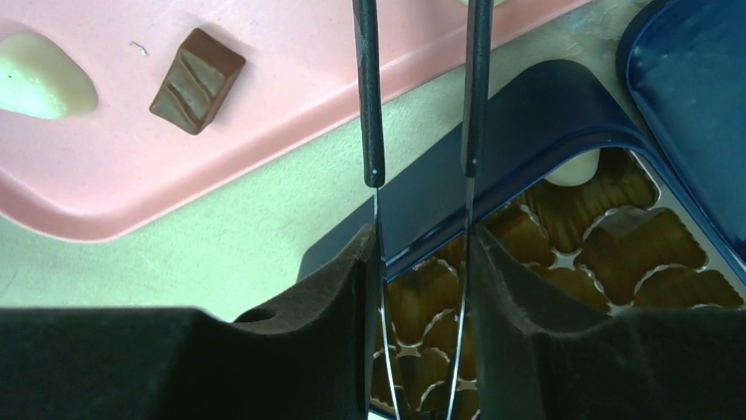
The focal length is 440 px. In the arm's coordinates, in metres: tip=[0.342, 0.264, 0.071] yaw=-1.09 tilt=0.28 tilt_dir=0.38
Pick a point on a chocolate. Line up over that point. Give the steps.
Chocolate: at (204, 70)
Spot straight below the gripper: (423, 206)
Error right in the image ≈ -0.077 m
Error up in the image ≈ 0.045 m
Image right, in the arm's axes = (cos(yaw), sin(yaw)) = (cos(-1.09), sin(-1.09)) = (0.462, -0.887)
Image up, in the arm's axes = (-sin(yaw), cos(yaw)) = (0.887, 0.462)
Move = error right × image right + error up × image up = -0.077 × (0.462, -0.887) + 0.045 × (0.887, 0.462) = (0.004, 0.089) m
New position = tip + move = (0.342, 0.264) + (0.004, 0.089) = (0.346, 0.353) m
Length of the move = √(0.004² + 0.089²) = 0.089 m
Lined up before moving (within 0.02 m)? 0.089 ≥ 0.02, so no
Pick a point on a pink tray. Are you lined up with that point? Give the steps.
Pink tray: at (102, 170)
Spot straight below the gripper: (423, 206)
Error right in the image ≈ -0.147 m
Error up in the image ≈ -0.007 m, after correcting for the viewing angle (in raw pixels, the point is above the landing spot)
Image right, in the arm's axes = (cos(yaw), sin(yaw)) = (cos(-1.09), sin(-1.09)) = (0.462, -0.887)
Image up, in the arm's axes = (-sin(yaw), cos(yaw)) = (0.887, 0.462)
Move = error right × image right + error up × image up = -0.147 × (0.462, -0.887) + (-0.007) × (0.887, 0.462) = (-0.074, 0.127) m
New position = tip + move = (0.342, 0.264) + (-0.074, 0.127) = (0.268, 0.391) m
Length of the move = √((-0.074)² + 0.127²) = 0.147 m
Lined up (within 0.02 m)? 0.147 ≥ 0.02, so no
